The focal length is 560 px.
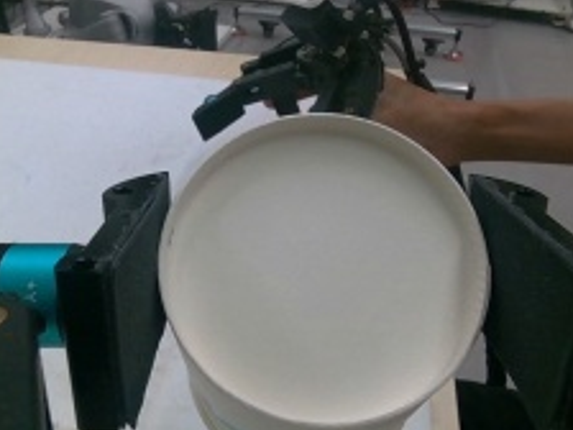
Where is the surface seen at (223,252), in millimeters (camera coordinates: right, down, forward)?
(-10, 6, 87)

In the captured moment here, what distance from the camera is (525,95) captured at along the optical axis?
204.5 centimetres

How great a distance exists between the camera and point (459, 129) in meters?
0.41

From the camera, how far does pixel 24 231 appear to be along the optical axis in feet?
1.26

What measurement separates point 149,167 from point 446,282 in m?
0.40

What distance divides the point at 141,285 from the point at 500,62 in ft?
8.09

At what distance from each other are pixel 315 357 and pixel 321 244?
17mm

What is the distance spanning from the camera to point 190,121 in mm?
527

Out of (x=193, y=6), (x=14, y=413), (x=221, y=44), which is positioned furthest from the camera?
(x=193, y=6)

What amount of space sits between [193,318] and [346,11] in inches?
12.52

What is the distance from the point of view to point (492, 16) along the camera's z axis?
109.81 inches

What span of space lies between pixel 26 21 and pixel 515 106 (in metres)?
2.29

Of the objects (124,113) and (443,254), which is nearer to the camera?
(443,254)

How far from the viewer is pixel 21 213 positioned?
40.2 centimetres

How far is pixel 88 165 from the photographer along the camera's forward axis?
0.46 metres

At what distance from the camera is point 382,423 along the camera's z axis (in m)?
0.08

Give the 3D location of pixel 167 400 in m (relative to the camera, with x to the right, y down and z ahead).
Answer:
(-0.062, 0.096, 0.288)

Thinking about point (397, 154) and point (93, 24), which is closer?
point (397, 154)

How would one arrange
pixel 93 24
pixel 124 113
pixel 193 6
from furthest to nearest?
pixel 193 6, pixel 93 24, pixel 124 113

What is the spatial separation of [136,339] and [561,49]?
9.109 ft

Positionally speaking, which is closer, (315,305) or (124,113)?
(315,305)

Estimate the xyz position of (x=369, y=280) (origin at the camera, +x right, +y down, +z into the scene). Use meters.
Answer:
(0.013, 0.010, 0.086)

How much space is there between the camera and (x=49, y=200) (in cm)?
41.5
